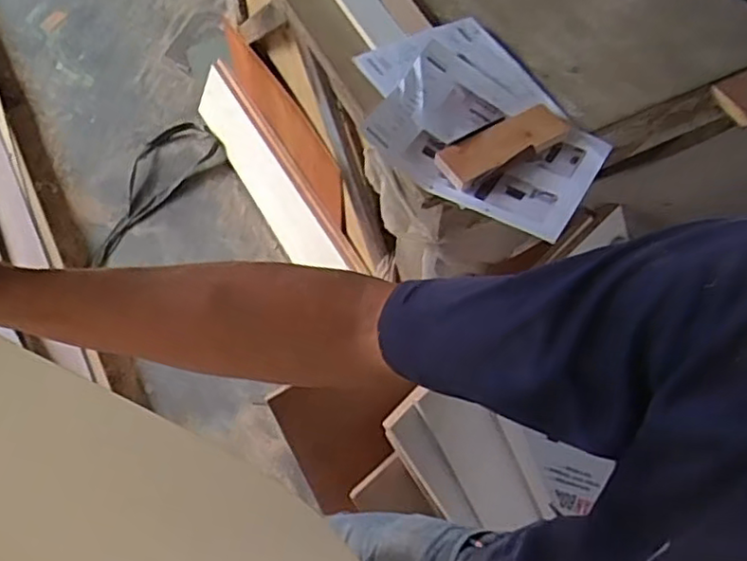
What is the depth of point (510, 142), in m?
0.867
